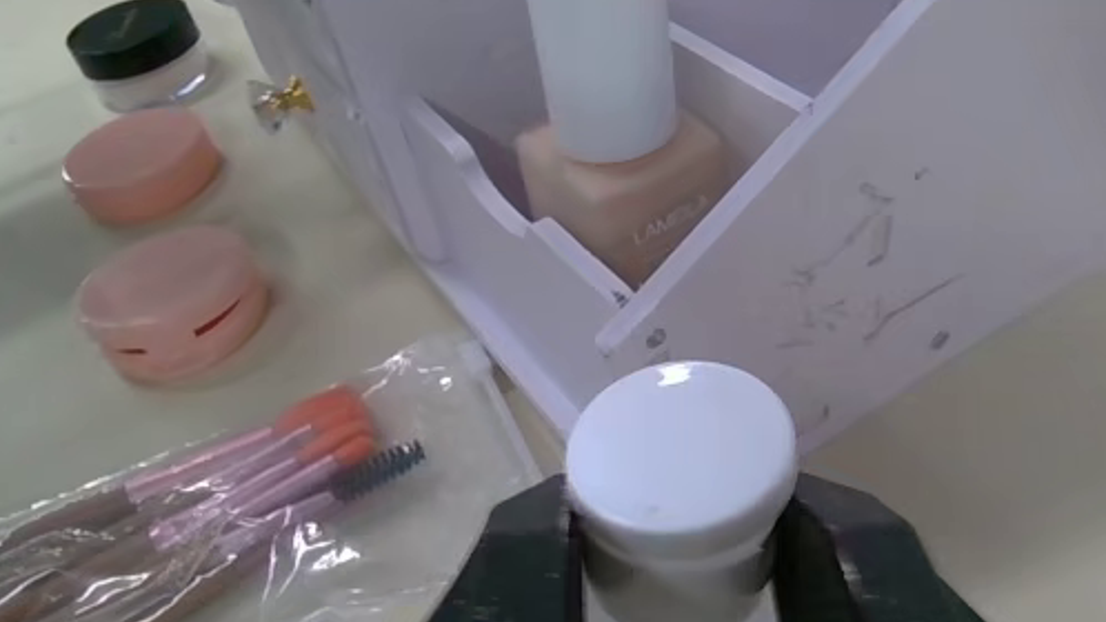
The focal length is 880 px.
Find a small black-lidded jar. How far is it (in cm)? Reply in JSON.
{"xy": [138, 49], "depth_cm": 35.6}
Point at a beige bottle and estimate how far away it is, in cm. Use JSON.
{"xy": [622, 167], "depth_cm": 16.0}
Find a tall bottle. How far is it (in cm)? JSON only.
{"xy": [680, 456], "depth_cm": 8.3}
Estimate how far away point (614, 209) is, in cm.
16.2
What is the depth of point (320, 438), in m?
0.22
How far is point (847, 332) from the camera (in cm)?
18.2
